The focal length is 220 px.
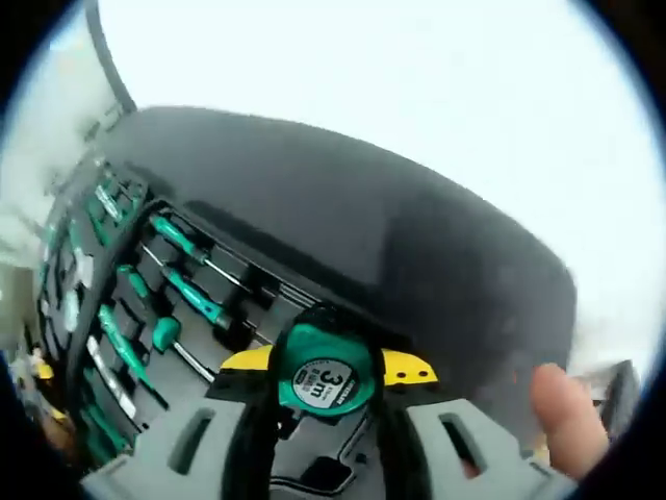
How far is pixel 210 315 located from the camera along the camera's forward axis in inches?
4.78

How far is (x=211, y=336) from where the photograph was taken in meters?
0.119

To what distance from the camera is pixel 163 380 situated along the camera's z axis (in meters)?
0.102

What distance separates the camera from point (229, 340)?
12.0 centimetres

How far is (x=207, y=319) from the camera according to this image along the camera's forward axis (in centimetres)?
12.3

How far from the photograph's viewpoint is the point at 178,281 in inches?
5.05

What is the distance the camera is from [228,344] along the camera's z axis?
119 millimetres
